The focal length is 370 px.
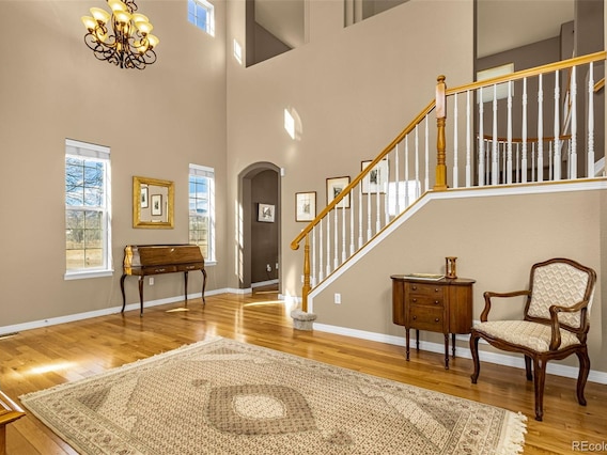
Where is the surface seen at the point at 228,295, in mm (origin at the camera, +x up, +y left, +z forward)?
(-1332, 1481, 7303)

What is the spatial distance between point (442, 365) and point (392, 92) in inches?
162

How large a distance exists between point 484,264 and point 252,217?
5644mm

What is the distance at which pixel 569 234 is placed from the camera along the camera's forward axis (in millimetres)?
3234

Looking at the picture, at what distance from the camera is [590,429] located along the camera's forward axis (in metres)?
2.34

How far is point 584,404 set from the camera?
8.75 ft

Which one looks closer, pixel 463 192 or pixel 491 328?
pixel 491 328

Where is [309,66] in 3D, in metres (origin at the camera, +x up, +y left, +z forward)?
(2.89, -0.10, 6.70)

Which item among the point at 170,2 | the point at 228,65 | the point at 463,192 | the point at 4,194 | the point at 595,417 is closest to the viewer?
the point at 595,417

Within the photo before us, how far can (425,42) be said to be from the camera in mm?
5518

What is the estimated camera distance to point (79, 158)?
5349 millimetres

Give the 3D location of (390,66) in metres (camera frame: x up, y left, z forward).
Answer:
(2.51, -1.36, 5.83)

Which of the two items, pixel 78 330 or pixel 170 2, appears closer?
pixel 78 330

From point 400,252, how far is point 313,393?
6.20 feet

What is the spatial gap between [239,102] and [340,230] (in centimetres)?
364

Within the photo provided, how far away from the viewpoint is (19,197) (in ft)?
15.3

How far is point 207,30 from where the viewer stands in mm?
7497

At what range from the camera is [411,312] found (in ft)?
11.7

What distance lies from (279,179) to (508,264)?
4.47 m

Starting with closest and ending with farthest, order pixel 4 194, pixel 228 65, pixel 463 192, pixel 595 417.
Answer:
1. pixel 595 417
2. pixel 463 192
3. pixel 4 194
4. pixel 228 65

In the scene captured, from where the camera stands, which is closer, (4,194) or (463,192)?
(463,192)

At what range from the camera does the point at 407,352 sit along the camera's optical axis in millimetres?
3598

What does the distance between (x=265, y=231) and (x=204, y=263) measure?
6.77 ft
